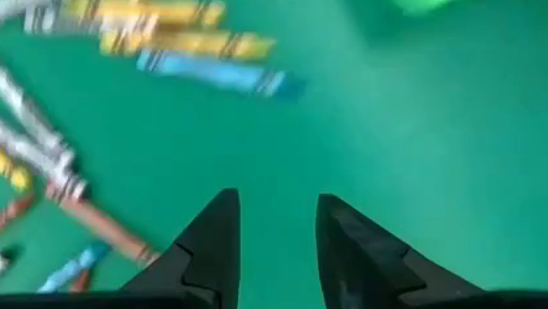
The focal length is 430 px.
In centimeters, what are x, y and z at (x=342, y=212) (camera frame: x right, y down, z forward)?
(1.4, 1.2, 9.1)

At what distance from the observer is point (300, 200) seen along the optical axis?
22.6 cm

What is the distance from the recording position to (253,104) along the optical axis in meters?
0.226

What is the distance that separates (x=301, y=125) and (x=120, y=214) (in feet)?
0.368

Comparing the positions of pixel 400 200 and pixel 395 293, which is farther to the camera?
pixel 400 200

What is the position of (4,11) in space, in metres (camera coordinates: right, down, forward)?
(-0.155, -0.082, 0.227)

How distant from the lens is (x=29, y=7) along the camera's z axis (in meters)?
0.228

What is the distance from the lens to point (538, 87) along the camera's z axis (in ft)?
0.706

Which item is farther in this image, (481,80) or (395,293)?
(481,80)

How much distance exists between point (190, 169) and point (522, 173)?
0.168 metres

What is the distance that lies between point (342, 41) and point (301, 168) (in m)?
0.069

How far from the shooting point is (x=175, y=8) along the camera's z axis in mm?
221

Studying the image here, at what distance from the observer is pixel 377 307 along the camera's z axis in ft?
0.226

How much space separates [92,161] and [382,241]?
19.7cm

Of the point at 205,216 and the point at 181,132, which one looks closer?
the point at 205,216

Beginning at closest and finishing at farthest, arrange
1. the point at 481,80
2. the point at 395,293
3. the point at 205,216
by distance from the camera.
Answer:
the point at 395,293 → the point at 205,216 → the point at 481,80

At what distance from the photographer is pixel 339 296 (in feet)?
0.288

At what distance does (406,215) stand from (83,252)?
0.582 ft

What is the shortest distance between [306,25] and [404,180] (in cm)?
9.4

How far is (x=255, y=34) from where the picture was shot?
224 millimetres

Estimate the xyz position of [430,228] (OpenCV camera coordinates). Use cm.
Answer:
(7.9, 3.7, 22.2)

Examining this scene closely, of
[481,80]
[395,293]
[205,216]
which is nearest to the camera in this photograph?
[395,293]

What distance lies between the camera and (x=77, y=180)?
9.04 inches
